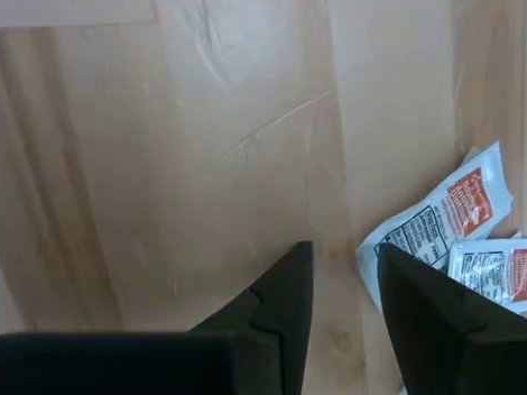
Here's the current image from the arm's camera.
After applying np.flipud to the image, which would appear lower, the orange label @ [465, 192] or the orange-printed packet @ [496, 265]?
the orange label
Scanning this photo from top to bottom, which do you reach first, the orange label @ [465, 192] or the orange-printed packet @ [496, 265]?
the orange label
